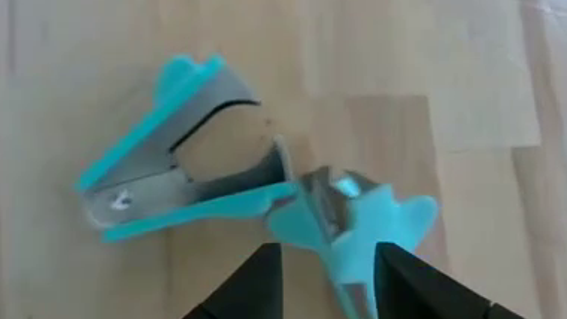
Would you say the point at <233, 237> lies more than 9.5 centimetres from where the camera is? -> yes
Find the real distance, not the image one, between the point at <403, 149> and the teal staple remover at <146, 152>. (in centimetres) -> 8.2 centimetres
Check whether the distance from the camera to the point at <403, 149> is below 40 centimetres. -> yes
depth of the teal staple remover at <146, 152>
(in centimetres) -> 13.6 centimetres
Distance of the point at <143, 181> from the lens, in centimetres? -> 13.7 centimetres
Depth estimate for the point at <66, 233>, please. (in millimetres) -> 135 millimetres
